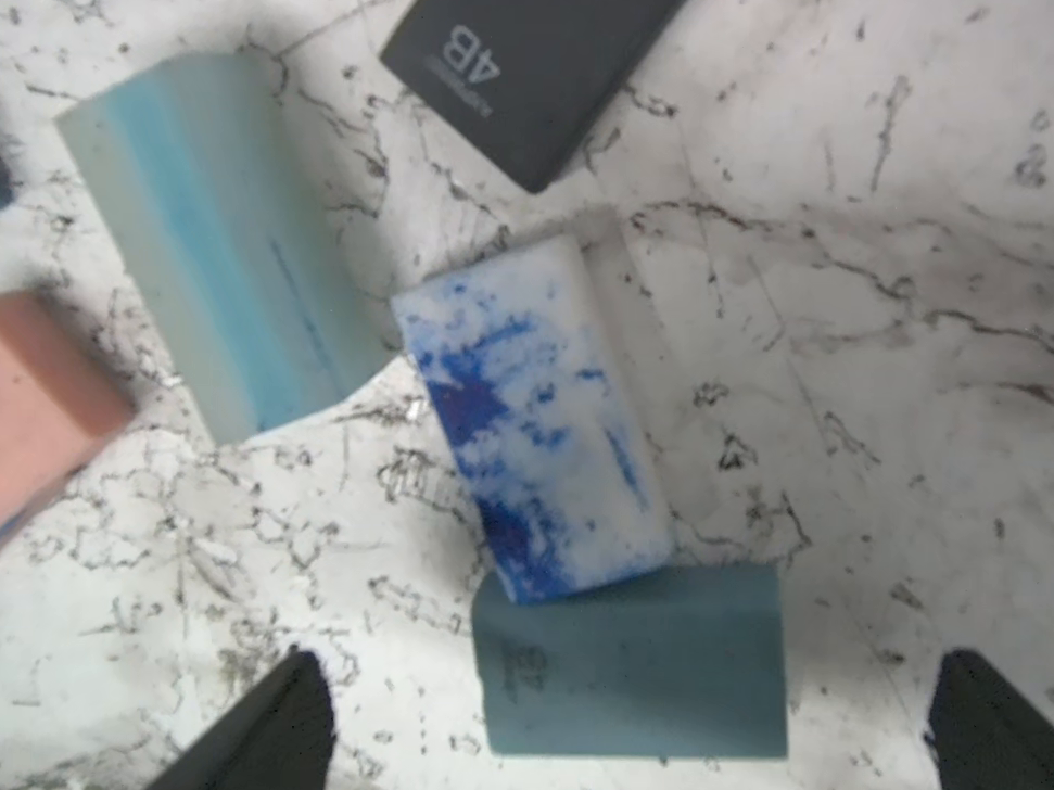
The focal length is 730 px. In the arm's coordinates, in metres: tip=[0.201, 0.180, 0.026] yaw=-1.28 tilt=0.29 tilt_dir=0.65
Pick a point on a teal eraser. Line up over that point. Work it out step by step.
Teal eraser: pixel (646, 669)
Where the gripper would land: (649, 658)
Gap right in the picture ≈ -0.001 m
Gap up in the picture ≈ -0.002 m
Picture right, in the arm's axes = (cos(yaw), sin(yaw)) = (cos(-1.28), sin(-1.28)) = (0.287, -0.958)
Picture up, in the arm's axes = (-sin(yaw), cos(yaw)) = (0.958, 0.287)
Move = gap right × picture right + gap up × picture up = -0.001 × (0.287, -0.958) + (-0.002) × (0.958, 0.287) = (-0.002, 0.000) m
Goal = tip + move = (0.201, 0.180) + (-0.002, 0.000) = (0.199, 0.180) m
Length of the move = √((-0.002)² + 0.000²) = 0.002 m
Lined up before the move (within 0.02 m)? 0.002 < 0.02, so yes
